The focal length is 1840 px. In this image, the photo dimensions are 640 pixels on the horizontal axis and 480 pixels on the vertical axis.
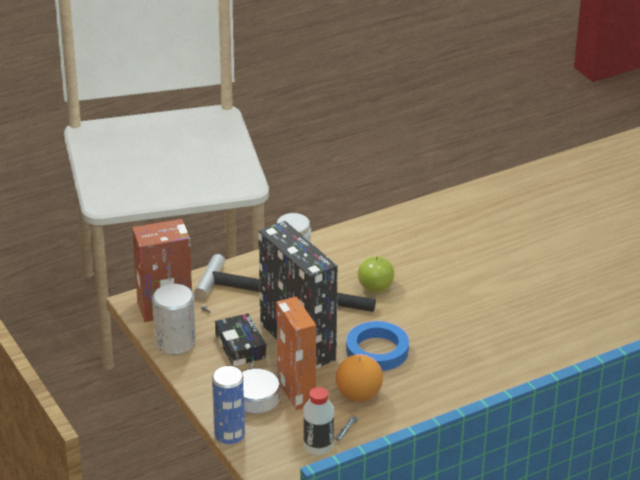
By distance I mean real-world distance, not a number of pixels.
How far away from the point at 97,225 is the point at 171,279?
926mm

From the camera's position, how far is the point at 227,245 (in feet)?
15.86

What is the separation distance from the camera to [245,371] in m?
3.22

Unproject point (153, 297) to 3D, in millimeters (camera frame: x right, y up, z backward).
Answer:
(-296, -102, -3268)

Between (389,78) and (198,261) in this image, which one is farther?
(389,78)

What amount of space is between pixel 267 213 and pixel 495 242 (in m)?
1.51

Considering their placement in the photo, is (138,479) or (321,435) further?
(138,479)

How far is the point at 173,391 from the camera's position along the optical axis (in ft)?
10.64

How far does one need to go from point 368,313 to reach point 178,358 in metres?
0.37

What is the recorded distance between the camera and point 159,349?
3.31 m

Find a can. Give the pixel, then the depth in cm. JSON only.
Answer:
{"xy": [174, 319], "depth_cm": 325.6}

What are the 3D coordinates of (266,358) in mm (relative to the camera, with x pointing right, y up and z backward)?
(-96, -213, -3302)

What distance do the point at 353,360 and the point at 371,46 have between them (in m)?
2.70

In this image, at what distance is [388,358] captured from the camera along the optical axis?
3.27m

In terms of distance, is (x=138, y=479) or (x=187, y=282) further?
(x=138, y=479)

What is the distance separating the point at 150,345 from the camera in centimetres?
333.0

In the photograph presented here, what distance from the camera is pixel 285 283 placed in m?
3.24

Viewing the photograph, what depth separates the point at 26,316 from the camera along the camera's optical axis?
4653 millimetres
